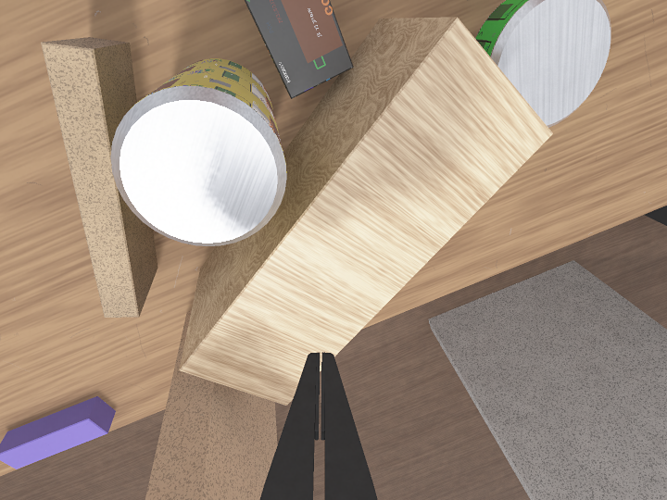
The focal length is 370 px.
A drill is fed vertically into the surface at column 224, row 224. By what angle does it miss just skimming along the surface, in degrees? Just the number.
90
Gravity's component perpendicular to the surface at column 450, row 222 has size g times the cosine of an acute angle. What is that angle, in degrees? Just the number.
0
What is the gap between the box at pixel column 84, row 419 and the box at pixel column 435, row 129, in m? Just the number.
0.179
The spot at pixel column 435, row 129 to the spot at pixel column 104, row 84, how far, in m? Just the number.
0.160
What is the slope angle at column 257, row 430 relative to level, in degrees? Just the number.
90
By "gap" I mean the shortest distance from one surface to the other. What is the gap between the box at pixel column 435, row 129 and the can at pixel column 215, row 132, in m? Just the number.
0.014
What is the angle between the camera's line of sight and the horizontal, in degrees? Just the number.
57
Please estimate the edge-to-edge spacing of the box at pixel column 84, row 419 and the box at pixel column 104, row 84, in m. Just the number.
0.156
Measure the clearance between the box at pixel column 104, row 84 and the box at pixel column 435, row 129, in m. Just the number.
0.032
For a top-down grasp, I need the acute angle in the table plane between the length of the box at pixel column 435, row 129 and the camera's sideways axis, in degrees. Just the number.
51
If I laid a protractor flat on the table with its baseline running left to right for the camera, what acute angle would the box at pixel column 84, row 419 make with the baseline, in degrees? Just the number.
19
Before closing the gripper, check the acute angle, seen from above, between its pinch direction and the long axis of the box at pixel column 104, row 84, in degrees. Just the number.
84
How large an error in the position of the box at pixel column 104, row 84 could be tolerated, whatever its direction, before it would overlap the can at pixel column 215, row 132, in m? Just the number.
0.019
